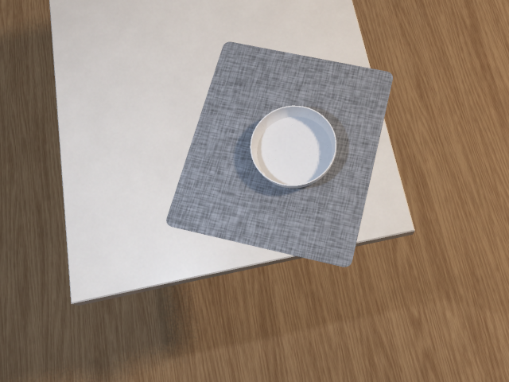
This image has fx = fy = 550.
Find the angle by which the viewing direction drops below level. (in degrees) 71 deg
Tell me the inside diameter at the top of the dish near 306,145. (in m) 0.137 m
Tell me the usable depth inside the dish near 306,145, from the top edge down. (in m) 0.027 m
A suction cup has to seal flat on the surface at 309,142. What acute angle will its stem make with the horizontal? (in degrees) 90 deg
